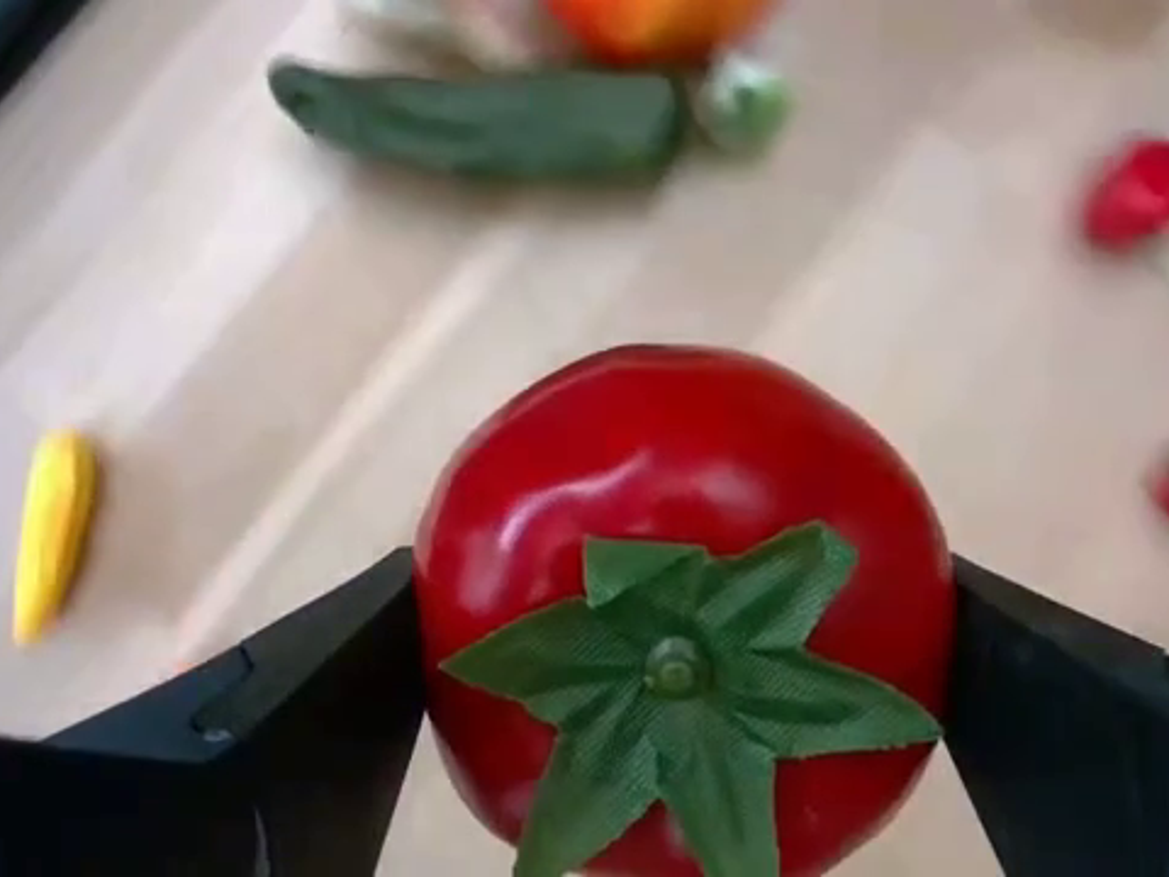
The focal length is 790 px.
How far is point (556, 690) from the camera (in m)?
0.078
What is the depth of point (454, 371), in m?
0.258
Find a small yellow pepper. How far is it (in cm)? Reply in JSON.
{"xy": [54, 524], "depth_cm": 23.5}
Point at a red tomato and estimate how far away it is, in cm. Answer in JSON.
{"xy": [680, 488], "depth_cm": 8.2}
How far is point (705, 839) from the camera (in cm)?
7.5
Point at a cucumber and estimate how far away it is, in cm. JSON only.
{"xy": [485, 118], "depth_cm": 22.8}
